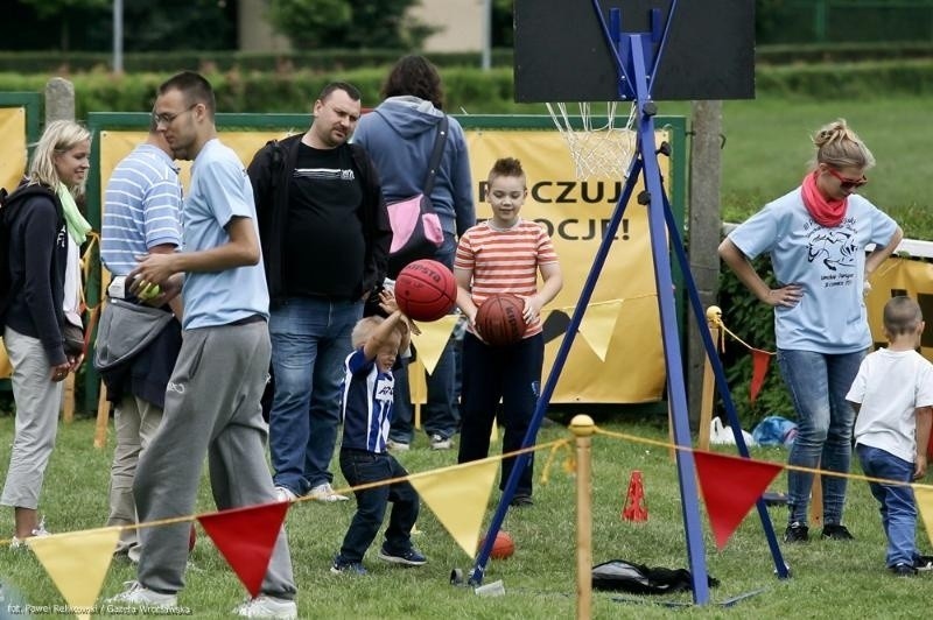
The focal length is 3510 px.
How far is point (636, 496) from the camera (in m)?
17.359
